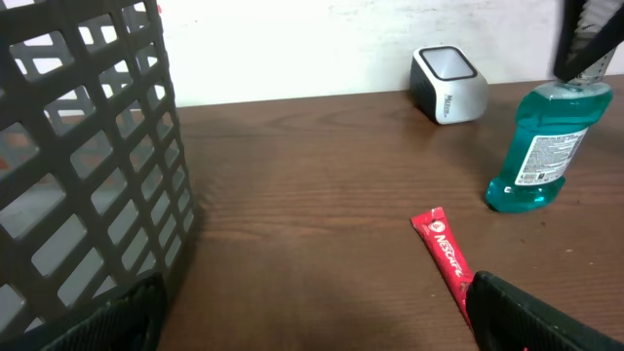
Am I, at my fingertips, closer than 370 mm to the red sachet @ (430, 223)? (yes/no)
yes

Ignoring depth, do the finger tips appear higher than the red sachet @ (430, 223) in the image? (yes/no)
no

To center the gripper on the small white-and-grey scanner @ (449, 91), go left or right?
right

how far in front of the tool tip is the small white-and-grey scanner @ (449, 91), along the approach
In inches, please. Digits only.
15.5

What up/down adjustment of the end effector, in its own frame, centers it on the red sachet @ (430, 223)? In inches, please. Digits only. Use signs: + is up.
-4.3

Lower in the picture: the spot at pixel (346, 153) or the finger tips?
the finger tips

